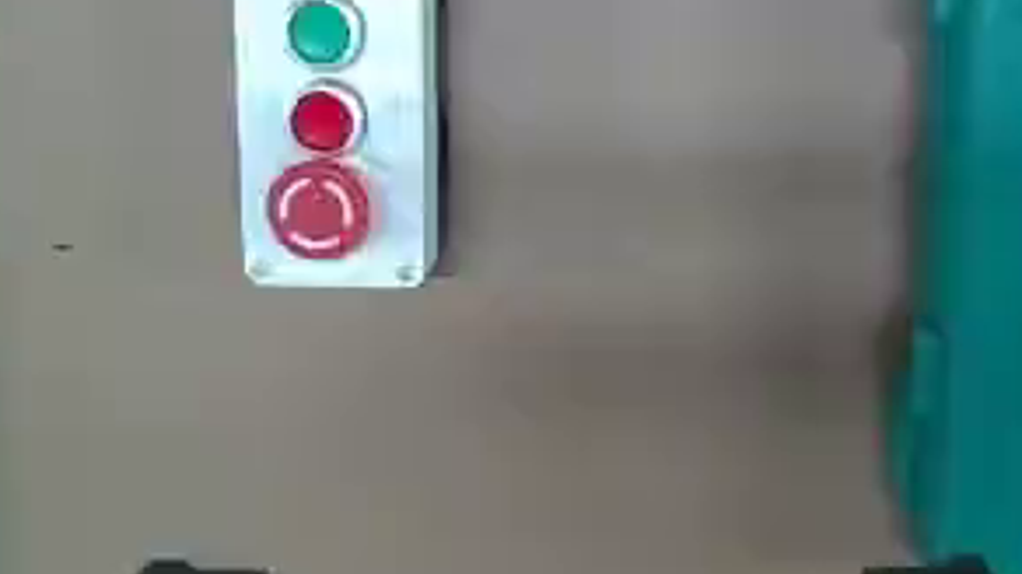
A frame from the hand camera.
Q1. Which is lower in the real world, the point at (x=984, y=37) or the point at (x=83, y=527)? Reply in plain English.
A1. Of the point at (x=984, y=37) and the point at (x=83, y=527), the point at (x=83, y=527) is lower.

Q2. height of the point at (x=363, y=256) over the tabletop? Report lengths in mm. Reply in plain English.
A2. Relative to the tabletop, the height of the point at (x=363, y=256) is 70 mm.

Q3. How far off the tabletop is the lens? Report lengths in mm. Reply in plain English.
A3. The camera is 575 mm above the tabletop.

